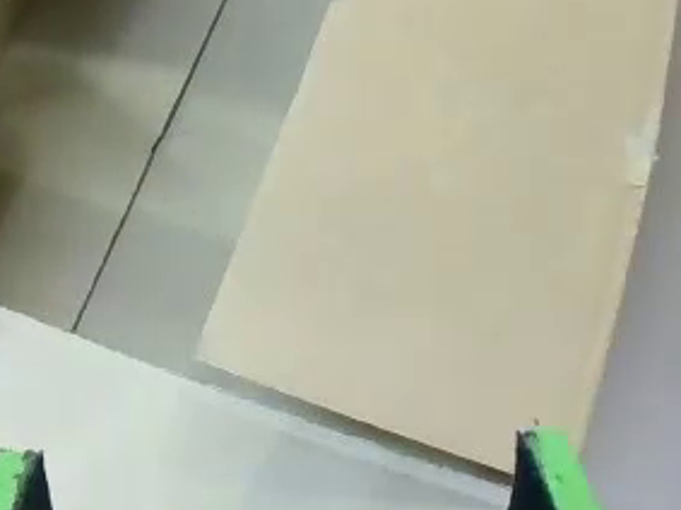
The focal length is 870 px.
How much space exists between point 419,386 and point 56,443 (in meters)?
0.13

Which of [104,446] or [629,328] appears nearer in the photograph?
[104,446]

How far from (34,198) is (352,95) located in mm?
226

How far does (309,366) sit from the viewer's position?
259 millimetres

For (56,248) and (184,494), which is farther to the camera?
(56,248)

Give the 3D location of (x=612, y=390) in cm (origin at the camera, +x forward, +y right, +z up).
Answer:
(36.9, 12.0, -6.0)

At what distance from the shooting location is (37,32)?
47.0 centimetres

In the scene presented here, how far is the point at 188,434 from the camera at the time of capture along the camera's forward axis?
0.936ft

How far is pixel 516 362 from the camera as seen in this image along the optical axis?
0.27 meters

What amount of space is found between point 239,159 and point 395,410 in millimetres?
204

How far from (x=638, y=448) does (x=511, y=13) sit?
0.635 ft

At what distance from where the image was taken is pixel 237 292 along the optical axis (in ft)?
0.86

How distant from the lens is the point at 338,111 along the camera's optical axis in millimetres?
279

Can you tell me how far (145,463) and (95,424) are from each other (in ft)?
0.08

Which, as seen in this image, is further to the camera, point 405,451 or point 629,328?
point 629,328

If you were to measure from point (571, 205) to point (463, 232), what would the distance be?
1.54 inches

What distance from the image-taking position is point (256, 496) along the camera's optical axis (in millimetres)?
274

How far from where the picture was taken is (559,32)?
297mm

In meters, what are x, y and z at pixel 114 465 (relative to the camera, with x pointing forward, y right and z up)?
(0.282, -0.075, -0.072)

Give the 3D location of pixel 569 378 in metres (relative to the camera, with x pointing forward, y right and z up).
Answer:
(0.268, 0.073, -0.039)

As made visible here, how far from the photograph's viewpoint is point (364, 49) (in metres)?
0.28
